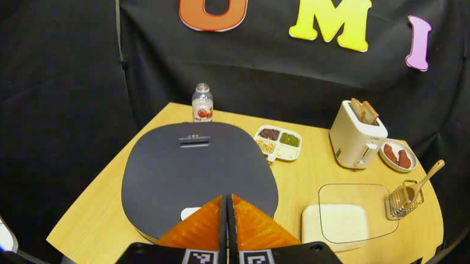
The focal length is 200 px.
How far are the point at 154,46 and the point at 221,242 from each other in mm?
823

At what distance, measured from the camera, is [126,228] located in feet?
0.98

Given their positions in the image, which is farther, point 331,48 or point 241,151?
point 331,48

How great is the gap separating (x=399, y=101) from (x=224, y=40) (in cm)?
81.5

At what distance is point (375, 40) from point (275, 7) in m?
0.43

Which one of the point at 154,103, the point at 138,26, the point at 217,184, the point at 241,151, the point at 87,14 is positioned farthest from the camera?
the point at 154,103

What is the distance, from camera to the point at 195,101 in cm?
51.0

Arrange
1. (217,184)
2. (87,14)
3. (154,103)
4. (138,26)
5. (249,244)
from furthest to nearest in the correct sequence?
(154,103) > (138,26) > (87,14) > (217,184) > (249,244)

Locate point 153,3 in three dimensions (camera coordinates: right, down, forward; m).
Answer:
(-0.337, -0.585, 0.568)

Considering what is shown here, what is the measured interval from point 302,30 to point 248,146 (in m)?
0.59

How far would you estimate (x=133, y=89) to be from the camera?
809 millimetres

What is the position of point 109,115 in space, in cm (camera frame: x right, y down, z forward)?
(-58.0, -7.4, 75.7)

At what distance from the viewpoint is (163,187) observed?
0.21m

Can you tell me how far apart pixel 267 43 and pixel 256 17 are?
0.12m

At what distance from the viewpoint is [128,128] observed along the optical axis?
0.89 meters

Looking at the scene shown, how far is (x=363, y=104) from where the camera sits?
51.5 centimetres

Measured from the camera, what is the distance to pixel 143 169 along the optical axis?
227 millimetres

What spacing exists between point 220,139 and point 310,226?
274mm

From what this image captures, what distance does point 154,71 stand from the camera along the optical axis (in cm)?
75.7

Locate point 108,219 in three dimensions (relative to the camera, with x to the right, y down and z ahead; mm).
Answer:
(-264, 219, 301)

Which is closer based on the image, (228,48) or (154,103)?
(228,48)

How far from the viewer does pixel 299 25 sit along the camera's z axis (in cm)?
58.1
